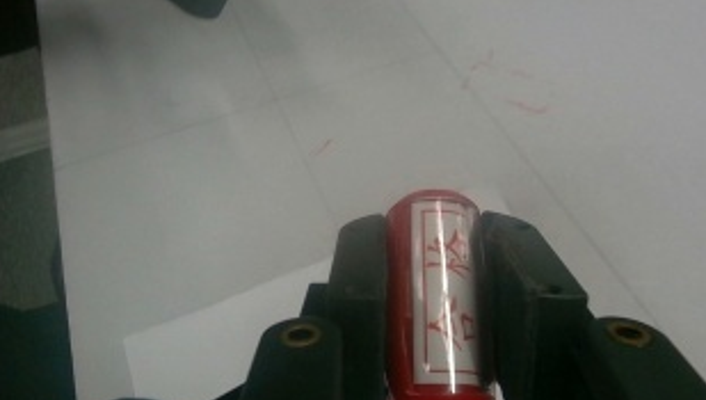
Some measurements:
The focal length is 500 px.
distant one of the point at (37, 392), the red stamp at (444, 302): The point at (37, 392)
camera depth of the point at (380, 115): 9.6 in
the point at (231, 126) observed depth: 9.7 in
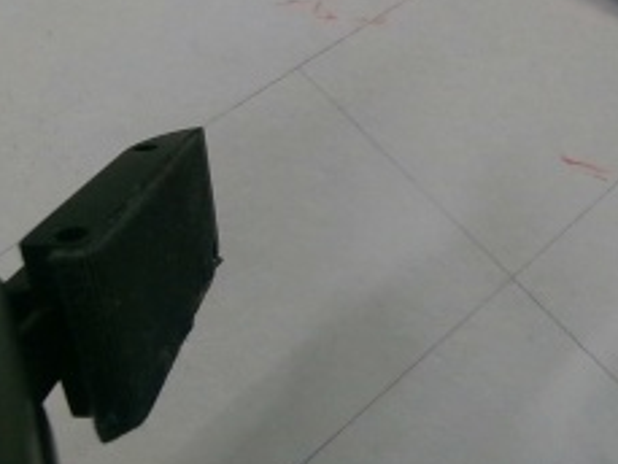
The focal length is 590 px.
distant one of the matte white table at (22, 31), the point at (454, 125): The matte white table at (22, 31)
camera depth of the point at (87, 432): 5.6 in
the point at (111, 292) observed depth: 3.0 in
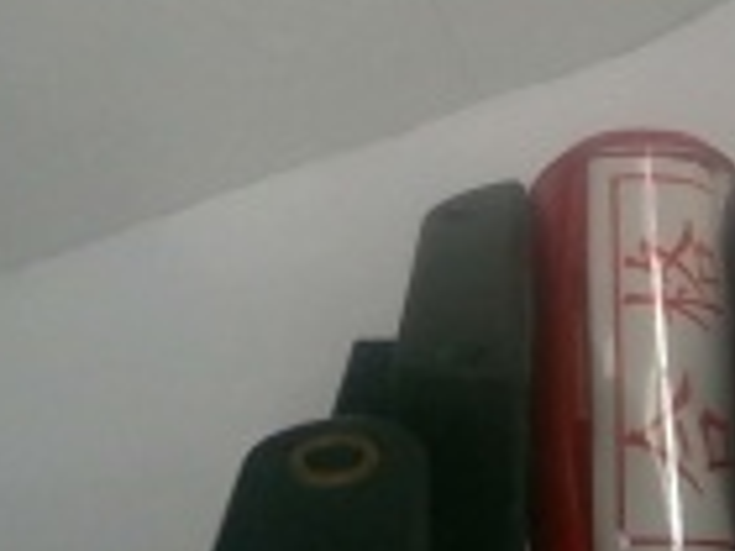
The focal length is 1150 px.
distant one of the red stamp at (658, 375), the point at (370, 202): The point at (370, 202)
camera depth of the point at (86, 369): 5.8 in
the point at (527, 102) observed depth: 6.0 in
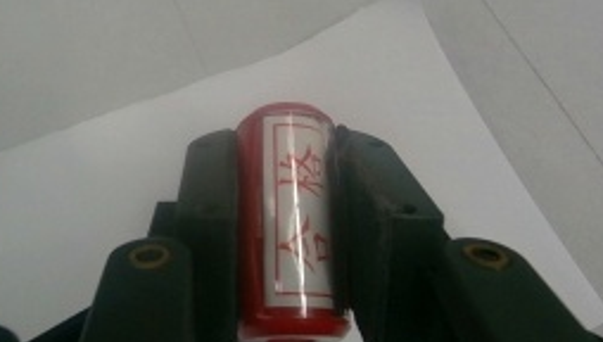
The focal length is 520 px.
distant one of the point at (335, 103), the stamp at (290, 219): The point at (335, 103)
camera depth of the point at (15, 84): 5.4 in
the paper at (93, 207) observed depth: 5.0 in
